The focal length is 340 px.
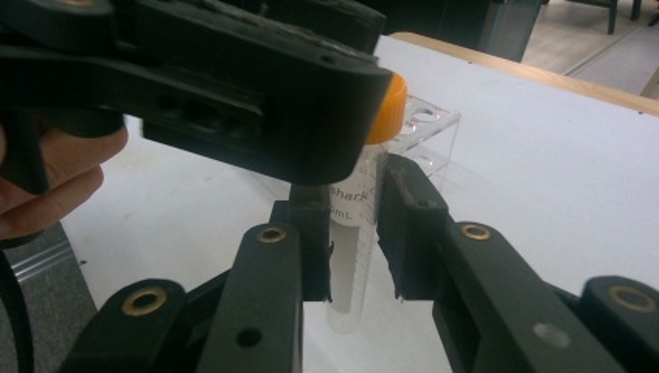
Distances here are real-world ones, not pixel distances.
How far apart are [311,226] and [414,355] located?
135mm

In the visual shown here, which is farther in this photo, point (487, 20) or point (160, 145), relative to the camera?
point (487, 20)

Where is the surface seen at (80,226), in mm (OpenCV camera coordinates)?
(-185, 30, 249)

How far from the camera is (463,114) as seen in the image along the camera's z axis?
0.364m

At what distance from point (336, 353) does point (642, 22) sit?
4119 millimetres

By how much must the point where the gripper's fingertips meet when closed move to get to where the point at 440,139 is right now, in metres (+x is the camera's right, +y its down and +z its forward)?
(0.099, -0.052, 0.214)

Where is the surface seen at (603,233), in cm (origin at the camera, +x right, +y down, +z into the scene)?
(19.3, 3.4, 23.6)

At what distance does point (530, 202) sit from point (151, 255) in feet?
0.917

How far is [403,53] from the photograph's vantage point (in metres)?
0.497

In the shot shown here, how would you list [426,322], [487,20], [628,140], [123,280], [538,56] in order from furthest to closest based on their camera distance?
[538,56] > [487,20] > [628,140] > [123,280] > [426,322]

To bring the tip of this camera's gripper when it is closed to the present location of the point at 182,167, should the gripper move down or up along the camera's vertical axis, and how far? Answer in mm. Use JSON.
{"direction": "up", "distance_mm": 24}

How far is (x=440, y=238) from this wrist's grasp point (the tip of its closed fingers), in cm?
3.8

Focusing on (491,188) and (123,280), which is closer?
(123,280)

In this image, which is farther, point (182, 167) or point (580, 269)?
point (182, 167)

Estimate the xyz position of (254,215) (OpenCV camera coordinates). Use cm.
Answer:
(-5.6, 2.2, 25.4)

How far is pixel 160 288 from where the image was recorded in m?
0.060

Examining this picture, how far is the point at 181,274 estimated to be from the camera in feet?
0.707

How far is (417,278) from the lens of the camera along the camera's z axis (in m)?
0.084

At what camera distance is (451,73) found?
0.442 meters

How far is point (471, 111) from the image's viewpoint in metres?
0.367

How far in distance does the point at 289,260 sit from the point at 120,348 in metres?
0.030

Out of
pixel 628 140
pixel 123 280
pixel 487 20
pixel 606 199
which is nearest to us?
pixel 123 280

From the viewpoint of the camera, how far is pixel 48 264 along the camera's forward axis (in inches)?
41.07

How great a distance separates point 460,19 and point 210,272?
4.809 ft

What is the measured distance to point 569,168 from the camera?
0.956 feet

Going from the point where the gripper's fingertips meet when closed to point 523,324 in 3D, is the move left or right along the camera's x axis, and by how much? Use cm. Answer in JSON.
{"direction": "right", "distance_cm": 2.0}
